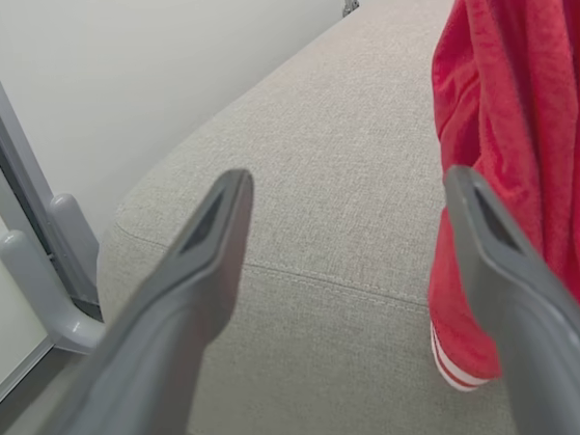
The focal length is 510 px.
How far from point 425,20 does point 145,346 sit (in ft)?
2.271

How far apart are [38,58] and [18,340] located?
0.370 m

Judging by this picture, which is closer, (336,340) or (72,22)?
(336,340)

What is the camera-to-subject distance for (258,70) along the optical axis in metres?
1.127

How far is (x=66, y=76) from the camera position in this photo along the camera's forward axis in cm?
72.5

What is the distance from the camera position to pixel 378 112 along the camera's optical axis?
484 millimetres

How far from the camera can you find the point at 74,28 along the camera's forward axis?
72.0 cm

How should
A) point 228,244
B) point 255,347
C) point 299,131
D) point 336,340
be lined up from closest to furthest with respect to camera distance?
point 228,244 → point 336,340 → point 255,347 → point 299,131

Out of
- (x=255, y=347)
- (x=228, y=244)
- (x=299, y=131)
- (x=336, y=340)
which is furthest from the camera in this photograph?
(x=299, y=131)

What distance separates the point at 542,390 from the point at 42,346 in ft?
2.681

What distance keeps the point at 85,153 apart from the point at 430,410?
623 mm

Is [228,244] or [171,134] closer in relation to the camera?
[228,244]

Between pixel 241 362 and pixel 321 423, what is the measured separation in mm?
77

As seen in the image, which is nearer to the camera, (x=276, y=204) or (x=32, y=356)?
(x=276, y=204)

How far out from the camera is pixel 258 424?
0.466 meters

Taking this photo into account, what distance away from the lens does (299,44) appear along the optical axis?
1.263 metres

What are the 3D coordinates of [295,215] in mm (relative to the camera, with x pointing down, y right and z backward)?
(-2, 5, -409)

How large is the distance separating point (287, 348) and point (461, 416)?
129mm

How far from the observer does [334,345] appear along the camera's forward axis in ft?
1.205

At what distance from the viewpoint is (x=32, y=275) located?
2.405ft

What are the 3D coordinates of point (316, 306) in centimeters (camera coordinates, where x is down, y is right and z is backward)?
(6.2, 2.0, -37.1)

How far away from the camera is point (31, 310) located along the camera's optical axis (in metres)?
0.749

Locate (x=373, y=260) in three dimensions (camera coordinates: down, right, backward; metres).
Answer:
(0.030, 0.059, -0.360)
